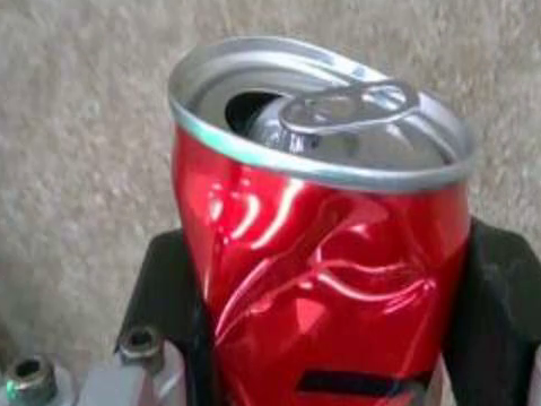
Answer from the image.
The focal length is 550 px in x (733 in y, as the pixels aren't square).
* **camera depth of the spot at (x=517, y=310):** 9.0 cm
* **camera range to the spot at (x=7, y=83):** 22.7 cm
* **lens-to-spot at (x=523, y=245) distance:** 10.3 cm
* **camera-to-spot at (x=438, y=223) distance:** 9.4 cm
